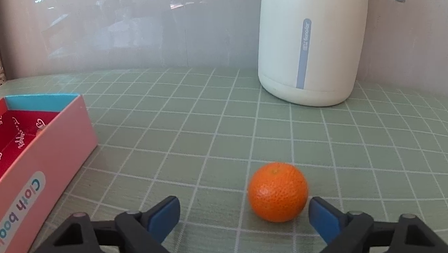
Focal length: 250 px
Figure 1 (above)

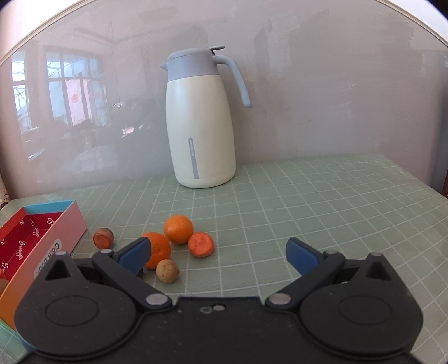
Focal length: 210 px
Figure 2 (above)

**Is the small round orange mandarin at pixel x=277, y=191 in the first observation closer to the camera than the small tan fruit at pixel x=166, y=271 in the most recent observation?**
Yes.

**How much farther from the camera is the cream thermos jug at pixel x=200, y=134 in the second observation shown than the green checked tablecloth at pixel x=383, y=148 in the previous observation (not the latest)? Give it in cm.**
13.5cm.

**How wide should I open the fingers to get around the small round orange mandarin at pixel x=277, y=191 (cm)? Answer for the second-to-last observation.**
Approximately 3.9cm.

